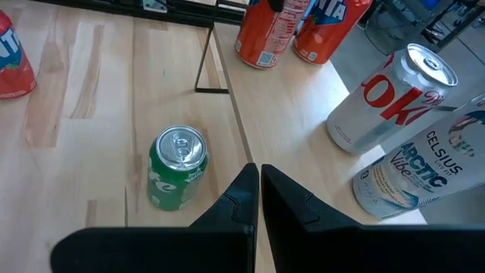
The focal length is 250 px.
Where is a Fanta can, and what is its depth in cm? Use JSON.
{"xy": [17, 78], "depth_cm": 33.0}
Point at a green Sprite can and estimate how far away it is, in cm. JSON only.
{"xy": [177, 155], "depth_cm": 25.2}
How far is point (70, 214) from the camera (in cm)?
29.7
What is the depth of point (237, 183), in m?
0.084
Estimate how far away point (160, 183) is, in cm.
26.6
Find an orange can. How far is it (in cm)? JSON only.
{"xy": [273, 16], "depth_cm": 27.0}
